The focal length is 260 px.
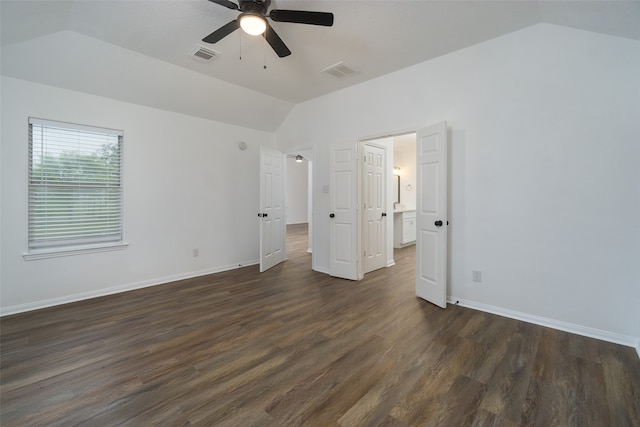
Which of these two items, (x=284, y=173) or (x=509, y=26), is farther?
(x=284, y=173)

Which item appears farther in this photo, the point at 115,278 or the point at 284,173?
the point at 284,173

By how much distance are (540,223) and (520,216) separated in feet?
0.60

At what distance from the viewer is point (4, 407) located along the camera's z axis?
5.46 feet

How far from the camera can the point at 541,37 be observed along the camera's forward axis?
8.97ft

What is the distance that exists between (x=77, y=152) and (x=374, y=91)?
4265mm

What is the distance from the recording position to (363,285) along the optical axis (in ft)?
13.3

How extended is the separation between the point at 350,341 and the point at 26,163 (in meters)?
4.25

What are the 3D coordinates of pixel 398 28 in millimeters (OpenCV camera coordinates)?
(843, -1986, 2834)

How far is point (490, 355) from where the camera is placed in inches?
87.2

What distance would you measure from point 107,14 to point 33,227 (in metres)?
2.65

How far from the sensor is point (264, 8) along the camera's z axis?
229cm

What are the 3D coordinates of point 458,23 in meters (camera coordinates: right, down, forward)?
(1.44, -1.97, 2.74)

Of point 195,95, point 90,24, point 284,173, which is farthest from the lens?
point 284,173

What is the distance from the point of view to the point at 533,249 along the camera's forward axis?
2.83 meters

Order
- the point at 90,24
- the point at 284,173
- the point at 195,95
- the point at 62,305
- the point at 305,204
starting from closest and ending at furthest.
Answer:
the point at 90,24 < the point at 62,305 < the point at 195,95 < the point at 284,173 < the point at 305,204

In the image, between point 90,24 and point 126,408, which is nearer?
point 126,408

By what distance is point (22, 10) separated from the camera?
95.0 inches

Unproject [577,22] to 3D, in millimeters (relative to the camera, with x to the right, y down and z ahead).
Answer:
(2421, -1796, 2482)

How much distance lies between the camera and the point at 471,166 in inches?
126

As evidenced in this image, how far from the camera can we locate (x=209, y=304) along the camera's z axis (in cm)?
335

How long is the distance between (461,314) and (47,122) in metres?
5.52

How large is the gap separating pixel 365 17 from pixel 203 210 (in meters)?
3.76
